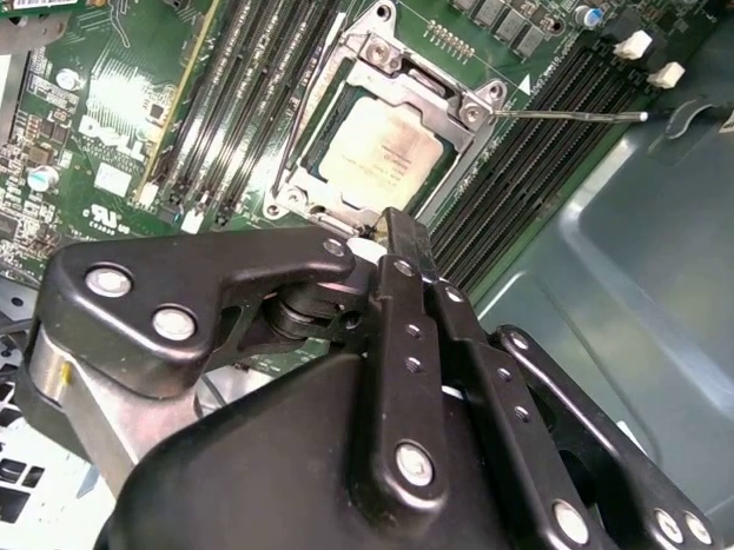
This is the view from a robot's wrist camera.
I'd like the distance from the camera to the thin metal lever near (576, 113). Use centimetres. Answer in a sentence. It may not be in the frame, in which case answer "none".

The camera sees the thin metal lever near (576, 113) at a depth of 19.8 cm.

I want to know how far pixel (600, 318) is from the camera. Use centimetres. Tell me briefly.

The z-distance from the camera to pixel (600, 318) is 18.3 cm.

What distance is the cpu from the camera at, in centimetres? Tell me briefly. It may not be in the frame, in which case answer "none".

The scene depth at the cpu is 19.6 cm.

